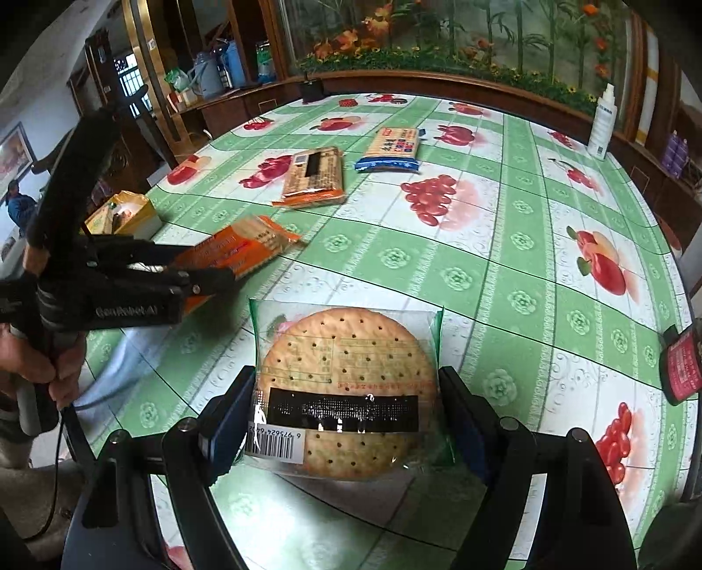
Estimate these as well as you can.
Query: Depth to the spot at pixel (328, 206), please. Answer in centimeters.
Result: 24.7 centimeters
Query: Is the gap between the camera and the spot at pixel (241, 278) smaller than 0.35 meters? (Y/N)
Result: Y
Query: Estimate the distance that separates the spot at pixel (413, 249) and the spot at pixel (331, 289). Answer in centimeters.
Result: 7.0 centimeters
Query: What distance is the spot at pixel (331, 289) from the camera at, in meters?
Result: 0.188 meters
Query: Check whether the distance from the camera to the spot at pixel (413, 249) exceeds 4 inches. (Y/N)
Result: Y
